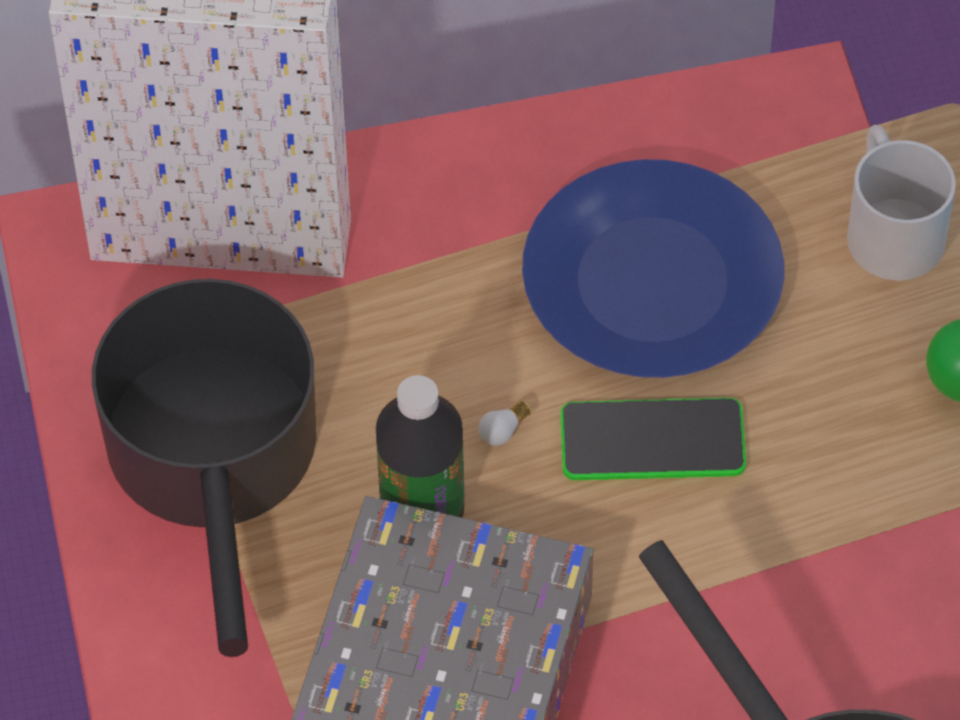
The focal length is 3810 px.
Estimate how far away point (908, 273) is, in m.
3.047
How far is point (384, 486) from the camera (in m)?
2.885
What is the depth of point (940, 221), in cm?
300.3
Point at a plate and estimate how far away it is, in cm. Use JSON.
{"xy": [653, 268], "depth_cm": 305.8}
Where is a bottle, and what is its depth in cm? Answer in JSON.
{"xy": [421, 449], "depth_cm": 282.4}
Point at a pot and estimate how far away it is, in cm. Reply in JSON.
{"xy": [208, 416], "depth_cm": 298.7}
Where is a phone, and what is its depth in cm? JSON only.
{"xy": [652, 439], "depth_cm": 296.8}
